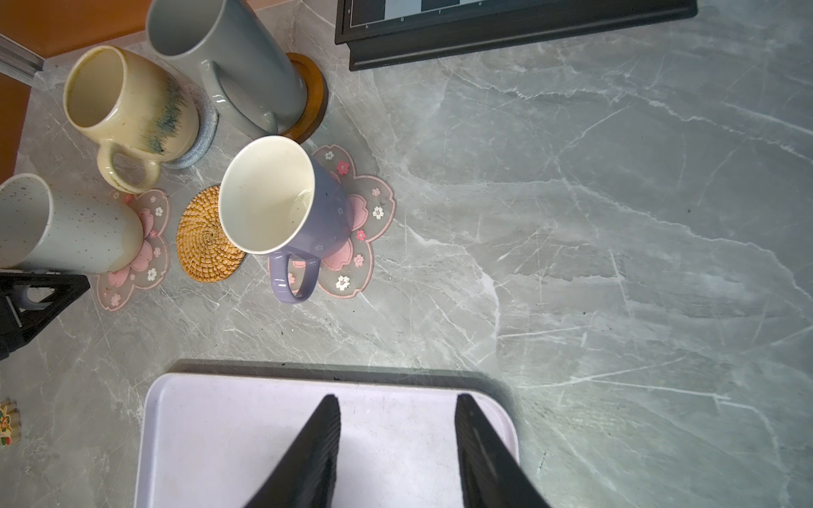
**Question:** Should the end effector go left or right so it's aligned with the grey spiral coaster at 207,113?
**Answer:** left

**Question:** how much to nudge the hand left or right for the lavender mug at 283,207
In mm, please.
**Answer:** 117 mm to the left

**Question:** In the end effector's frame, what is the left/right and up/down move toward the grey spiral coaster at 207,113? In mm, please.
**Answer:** 245 mm to the left, 69 mm up

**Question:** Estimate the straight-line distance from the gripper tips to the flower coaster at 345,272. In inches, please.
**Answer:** 7.9 in

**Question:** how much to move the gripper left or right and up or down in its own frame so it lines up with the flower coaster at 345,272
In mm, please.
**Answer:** 55 mm to the left, 61 mm down

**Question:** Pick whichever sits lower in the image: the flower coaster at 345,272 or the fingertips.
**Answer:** the fingertips

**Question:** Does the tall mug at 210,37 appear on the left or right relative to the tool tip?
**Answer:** left

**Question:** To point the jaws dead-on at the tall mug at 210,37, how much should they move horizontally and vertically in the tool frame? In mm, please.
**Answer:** 141 mm to the left, 124 mm up

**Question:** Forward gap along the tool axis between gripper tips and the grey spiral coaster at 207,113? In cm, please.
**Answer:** 33.0 cm

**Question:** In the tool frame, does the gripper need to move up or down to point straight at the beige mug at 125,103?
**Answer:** up

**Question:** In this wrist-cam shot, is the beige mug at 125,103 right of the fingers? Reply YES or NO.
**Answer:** NO

